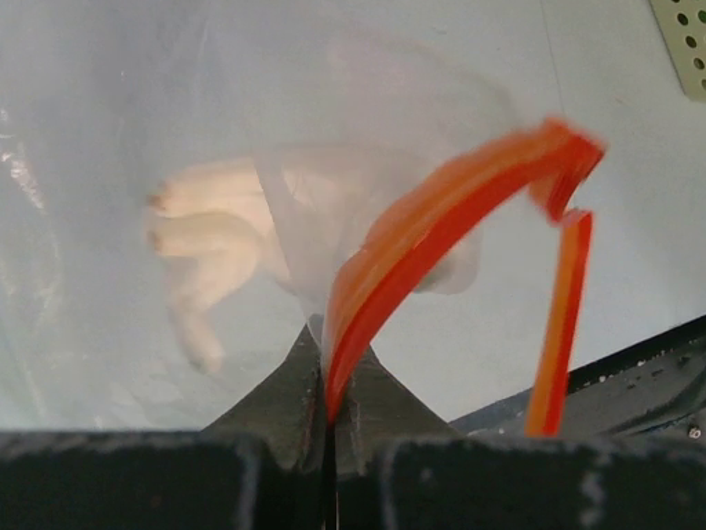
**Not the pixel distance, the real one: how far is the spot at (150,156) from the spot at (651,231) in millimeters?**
Roughly 329 mm

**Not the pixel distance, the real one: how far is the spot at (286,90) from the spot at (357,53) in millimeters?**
Roughly 45 mm

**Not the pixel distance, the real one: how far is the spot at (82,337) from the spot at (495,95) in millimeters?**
Roughly 274 mm

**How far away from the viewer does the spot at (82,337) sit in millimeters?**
Roughly 322 mm

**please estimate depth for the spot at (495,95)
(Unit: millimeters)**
Roughly 352 mm

